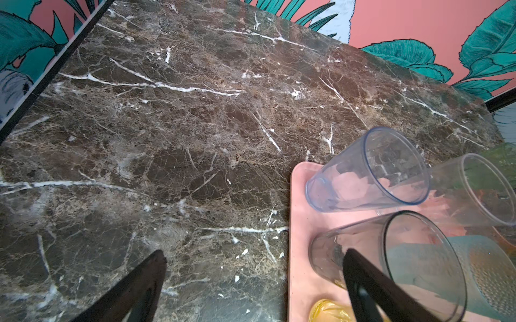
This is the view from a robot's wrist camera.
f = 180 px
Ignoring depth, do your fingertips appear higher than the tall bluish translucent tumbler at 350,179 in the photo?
no
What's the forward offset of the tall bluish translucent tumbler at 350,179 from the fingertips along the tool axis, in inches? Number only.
4.2
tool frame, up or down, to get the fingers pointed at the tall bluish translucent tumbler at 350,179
down
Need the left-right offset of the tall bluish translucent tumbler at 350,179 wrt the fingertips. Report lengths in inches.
right 4.4
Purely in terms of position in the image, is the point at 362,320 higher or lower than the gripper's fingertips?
lower
